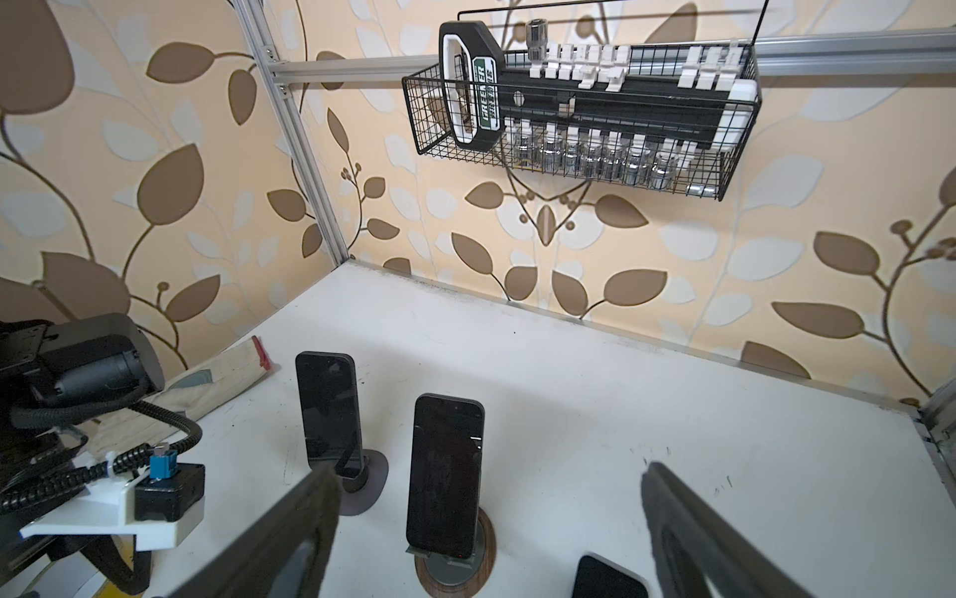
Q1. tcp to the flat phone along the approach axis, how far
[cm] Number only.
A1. 12

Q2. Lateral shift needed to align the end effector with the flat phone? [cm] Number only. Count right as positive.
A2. 13

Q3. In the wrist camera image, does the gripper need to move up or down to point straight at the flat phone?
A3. down

